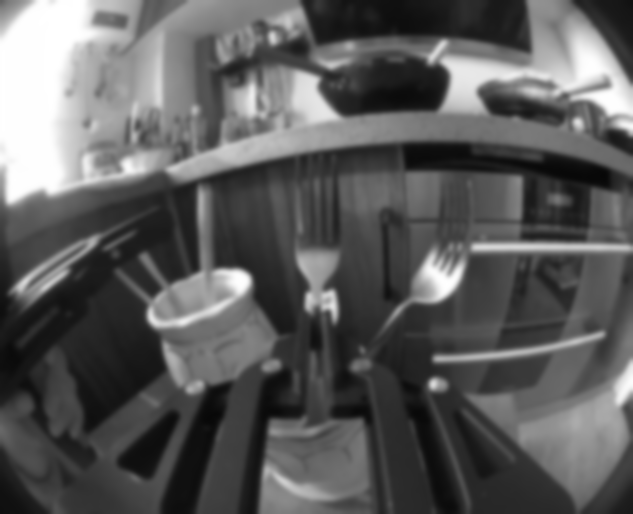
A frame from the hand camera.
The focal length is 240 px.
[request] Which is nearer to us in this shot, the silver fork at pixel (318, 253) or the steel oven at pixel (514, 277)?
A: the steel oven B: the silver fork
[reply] B: the silver fork
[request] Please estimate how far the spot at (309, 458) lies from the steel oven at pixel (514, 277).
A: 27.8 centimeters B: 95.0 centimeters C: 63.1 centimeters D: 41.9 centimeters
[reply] D: 41.9 centimeters
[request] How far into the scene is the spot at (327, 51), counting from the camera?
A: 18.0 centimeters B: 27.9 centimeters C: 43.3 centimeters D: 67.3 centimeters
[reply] D: 67.3 centimeters
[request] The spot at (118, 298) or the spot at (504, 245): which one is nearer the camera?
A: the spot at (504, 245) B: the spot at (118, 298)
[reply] A: the spot at (504, 245)
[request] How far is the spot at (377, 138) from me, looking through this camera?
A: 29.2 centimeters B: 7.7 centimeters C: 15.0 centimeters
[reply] A: 29.2 centimeters
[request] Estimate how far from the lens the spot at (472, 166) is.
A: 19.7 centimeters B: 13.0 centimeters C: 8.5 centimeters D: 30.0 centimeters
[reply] D: 30.0 centimeters
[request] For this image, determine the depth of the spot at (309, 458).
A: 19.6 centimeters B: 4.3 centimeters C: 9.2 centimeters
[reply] C: 9.2 centimeters
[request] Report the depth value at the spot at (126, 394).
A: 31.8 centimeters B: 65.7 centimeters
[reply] A: 31.8 centimeters
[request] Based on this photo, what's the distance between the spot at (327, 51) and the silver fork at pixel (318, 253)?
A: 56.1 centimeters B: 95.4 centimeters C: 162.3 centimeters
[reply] B: 95.4 centimeters
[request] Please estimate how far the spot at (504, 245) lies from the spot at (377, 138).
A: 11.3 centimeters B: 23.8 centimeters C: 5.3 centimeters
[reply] B: 23.8 centimeters
